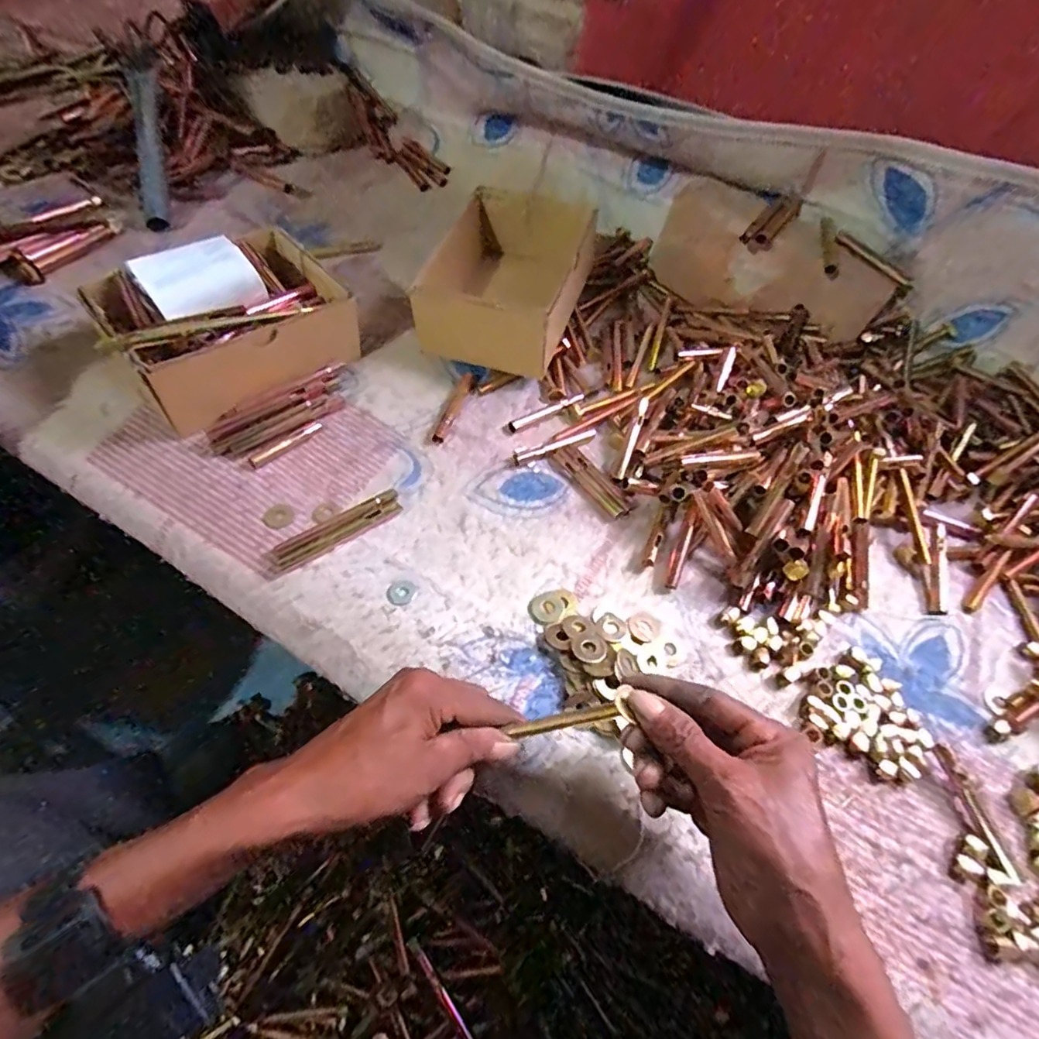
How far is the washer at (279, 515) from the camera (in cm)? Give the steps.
Edges: (260, 517), (294, 517)
True size: about 2.7 cm
Size in pixels = 294 - 260 = 34 px
Focal length: about 560 px
Distance = focal length * true size / size in pixels = 560 * 2.7 / 34 = 44.5 cm
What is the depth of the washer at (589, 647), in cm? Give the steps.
Edges: (571, 649), (608, 649)
True size: about 2.7 cm
Size in pixels = 608 - 571 = 37 px
Distance = focal length * true size / size in pixels = 560 * 2.7 / 37 = 40.9 cm
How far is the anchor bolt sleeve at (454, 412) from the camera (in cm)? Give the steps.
Edges: (472, 373), (432, 443)
True size: about 7.5 cm
Size in pixels = sqrt((472 - 432)^2 + (443 - 373)^2) = 81 px
Distance = focal length * true size / size in pixels = 560 * 7.5 / 81 = 51.9 cm
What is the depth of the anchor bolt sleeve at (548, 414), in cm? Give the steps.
Edges: (506, 430), (584, 397)
True size: about 8.1 cm
Size in pixels = sqrt((584 - 506)^2 + (430 - 397)^2) = 85 px
Distance = focal length * true size / size in pixels = 560 * 8.1 / 85 = 53.4 cm
